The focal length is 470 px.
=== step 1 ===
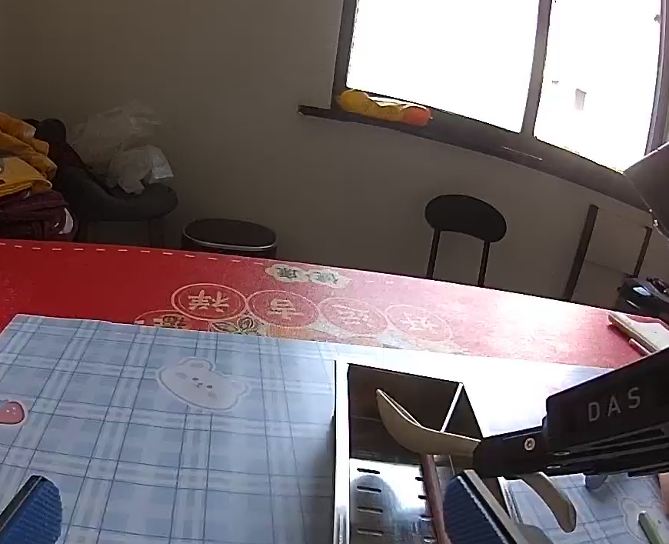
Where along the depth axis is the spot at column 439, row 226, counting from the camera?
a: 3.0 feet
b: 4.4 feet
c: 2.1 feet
b
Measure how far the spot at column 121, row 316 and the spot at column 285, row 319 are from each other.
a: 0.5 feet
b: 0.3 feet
a
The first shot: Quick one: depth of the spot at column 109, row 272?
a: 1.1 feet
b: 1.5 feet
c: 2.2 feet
b
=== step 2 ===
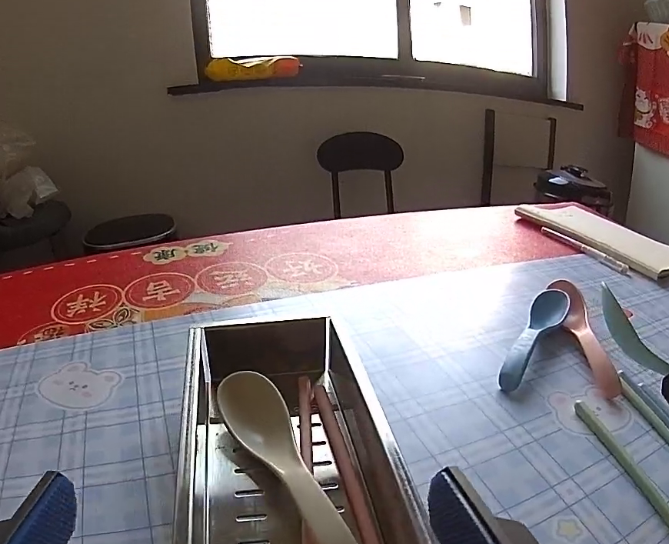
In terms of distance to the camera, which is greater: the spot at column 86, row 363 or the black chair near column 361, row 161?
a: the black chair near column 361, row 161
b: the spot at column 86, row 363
a
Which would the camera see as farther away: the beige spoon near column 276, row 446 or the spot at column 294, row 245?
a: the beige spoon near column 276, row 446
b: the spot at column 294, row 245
b
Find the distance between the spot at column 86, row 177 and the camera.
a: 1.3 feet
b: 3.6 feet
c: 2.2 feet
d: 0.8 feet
b
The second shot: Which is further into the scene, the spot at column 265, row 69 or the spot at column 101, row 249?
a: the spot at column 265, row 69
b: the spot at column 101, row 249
a
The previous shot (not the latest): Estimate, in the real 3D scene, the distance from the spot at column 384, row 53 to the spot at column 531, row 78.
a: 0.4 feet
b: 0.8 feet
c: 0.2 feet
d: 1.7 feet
d
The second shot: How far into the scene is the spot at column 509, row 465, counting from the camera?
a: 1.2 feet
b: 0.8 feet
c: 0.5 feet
b
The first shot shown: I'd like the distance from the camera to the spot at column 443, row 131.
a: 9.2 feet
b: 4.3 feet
b
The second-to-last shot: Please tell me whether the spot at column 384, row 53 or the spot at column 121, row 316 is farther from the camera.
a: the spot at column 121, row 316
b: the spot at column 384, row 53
b
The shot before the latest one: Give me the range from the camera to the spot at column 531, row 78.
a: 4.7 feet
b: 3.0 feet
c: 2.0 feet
a
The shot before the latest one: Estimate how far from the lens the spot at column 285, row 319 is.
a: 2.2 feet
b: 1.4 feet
b
